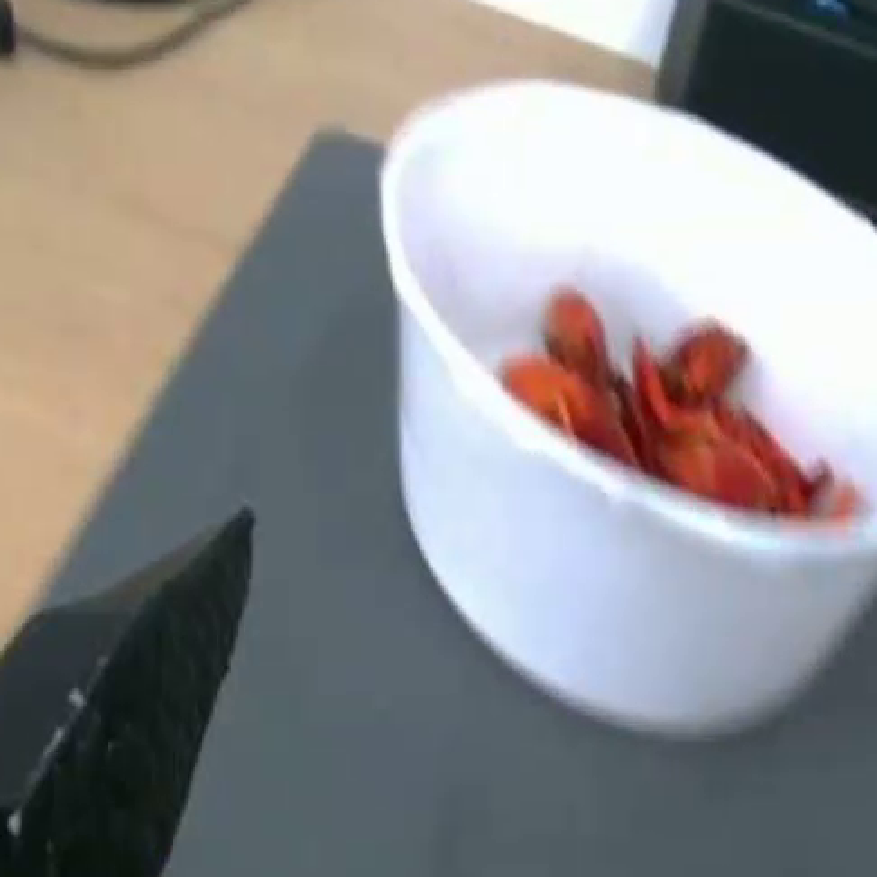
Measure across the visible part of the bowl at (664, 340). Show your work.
Actual size: about 22.0 cm
Opposite edges: (435, 579), (815, 184)
Size in the image = sqrt((815 - 435)^2 + (579 - 184)^2) = 548 px
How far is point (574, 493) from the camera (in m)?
0.25
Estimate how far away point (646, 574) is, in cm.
26.1
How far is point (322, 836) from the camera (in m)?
0.26
